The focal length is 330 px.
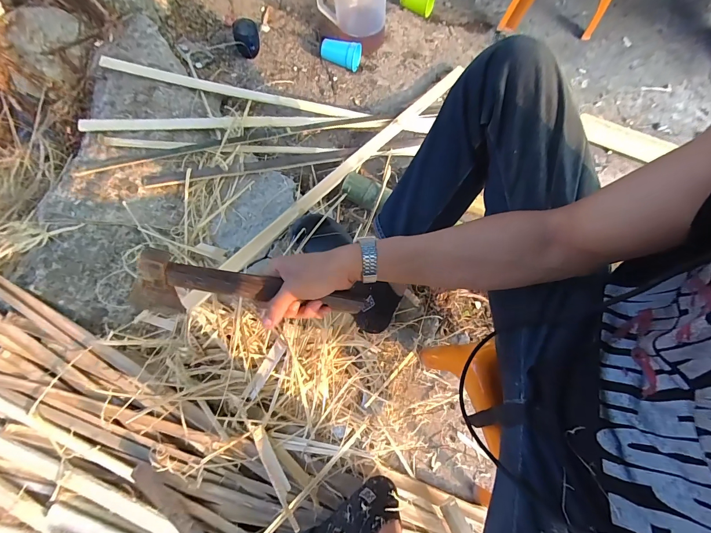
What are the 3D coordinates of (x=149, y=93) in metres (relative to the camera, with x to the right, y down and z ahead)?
(-0.544, -0.457, 0.875)

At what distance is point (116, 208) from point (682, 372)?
3.261 ft

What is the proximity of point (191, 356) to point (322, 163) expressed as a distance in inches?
21.87

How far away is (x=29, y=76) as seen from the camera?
3.104 ft

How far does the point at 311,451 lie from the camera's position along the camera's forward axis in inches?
25.74

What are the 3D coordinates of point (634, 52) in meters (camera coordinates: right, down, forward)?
(0.879, -0.674, 1.043)

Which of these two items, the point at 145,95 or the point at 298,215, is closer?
the point at 298,215

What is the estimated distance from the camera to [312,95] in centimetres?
100.2

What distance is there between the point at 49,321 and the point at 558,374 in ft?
2.992

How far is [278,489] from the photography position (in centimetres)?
61.0

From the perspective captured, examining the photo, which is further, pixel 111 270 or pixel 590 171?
pixel 111 270

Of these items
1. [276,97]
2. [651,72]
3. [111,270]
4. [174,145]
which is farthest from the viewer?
[651,72]

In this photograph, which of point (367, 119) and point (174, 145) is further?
point (367, 119)

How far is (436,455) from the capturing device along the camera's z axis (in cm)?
68.7

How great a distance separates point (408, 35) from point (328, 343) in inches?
40.24

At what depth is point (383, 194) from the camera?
2.625ft

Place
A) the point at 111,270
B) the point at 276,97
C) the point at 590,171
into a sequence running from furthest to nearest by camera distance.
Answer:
the point at 276,97 → the point at 111,270 → the point at 590,171

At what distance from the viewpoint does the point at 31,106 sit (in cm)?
95.6

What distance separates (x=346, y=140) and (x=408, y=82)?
275 millimetres

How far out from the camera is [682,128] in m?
0.967

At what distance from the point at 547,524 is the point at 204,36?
1430mm

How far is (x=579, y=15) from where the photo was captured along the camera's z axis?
1.089m

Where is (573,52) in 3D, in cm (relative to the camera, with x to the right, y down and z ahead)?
(69.3, -67.9, 105.1)
